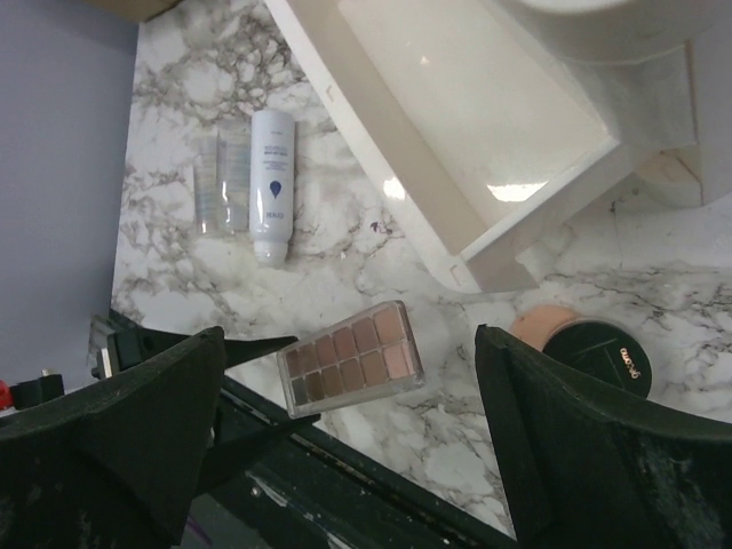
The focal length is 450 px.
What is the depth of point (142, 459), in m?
0.09
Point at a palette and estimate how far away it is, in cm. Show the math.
Position in the image: (361, 359)
Opposite edges: (338, 323), (358, 402)
Apparent size = sqrt((358 - 338)^2 + (402 - 323)^2) = 81 px
Physical size ≈ 5.2 cm
Distance from the camera = focal length * physical size / apparent size = 450 * 5.2 / 81 = 28.9 cm
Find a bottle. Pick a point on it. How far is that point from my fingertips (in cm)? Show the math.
Where the fingertips would meet: at (351, 336), depth ≈ 14.9 cm
Bottle: at (272, 126), depth ≈ 44.1 cm
Ahead = object depth - fingertip depth = 44.1 - 14.9 = 29.2 cm
Right of the fingertips ≈ -9.0 cm
Down from the fingertips ≈ -16.9 cm
Straight-line distance = sqrt(ahead^2 + right^2 + down^2) = sqrt(29.2^2 + (-9.0)^2 + (-16.9)^2) = 34.9 cm
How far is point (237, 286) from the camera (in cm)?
53.3
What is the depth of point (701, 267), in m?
0.26
